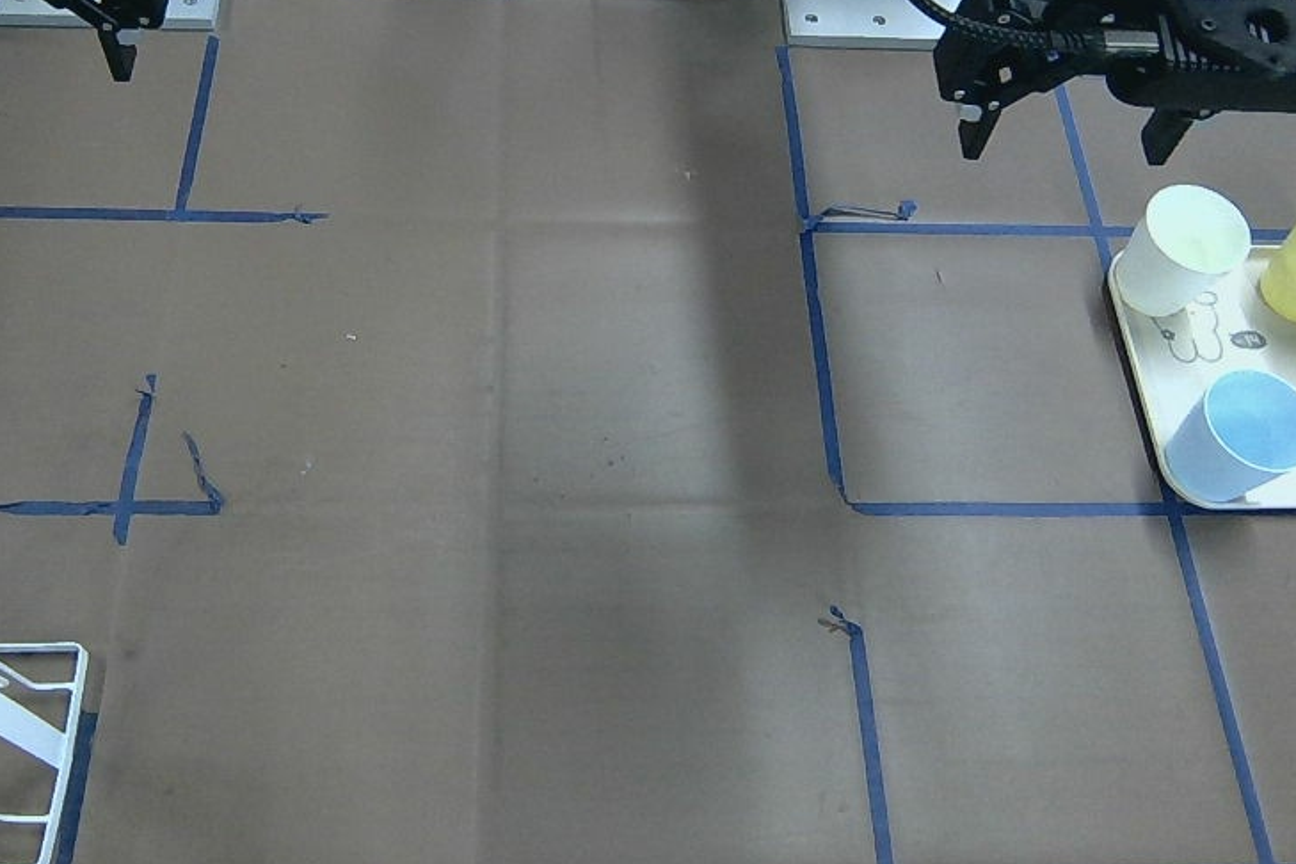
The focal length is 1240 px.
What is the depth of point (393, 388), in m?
0.90
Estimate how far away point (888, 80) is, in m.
1.06
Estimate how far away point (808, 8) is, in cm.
108.3
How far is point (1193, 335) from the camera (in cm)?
94.8
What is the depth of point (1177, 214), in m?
0.93
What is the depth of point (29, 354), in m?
0.90
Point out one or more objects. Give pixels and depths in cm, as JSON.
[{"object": "white plastic cup", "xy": [1184, 239], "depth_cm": 94.3}]
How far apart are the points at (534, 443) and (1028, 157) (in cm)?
48.8
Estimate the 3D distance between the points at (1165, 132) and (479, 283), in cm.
50.4
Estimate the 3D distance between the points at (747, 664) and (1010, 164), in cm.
48.6
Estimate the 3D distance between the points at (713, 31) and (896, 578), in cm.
50.5
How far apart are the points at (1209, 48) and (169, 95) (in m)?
0.82
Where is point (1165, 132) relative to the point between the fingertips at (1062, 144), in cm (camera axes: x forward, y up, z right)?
-1.5, 0.4, 4.4
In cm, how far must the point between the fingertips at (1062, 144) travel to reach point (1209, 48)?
18.0
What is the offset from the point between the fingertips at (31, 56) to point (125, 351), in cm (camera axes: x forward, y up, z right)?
28.6, -15.3, -6.2
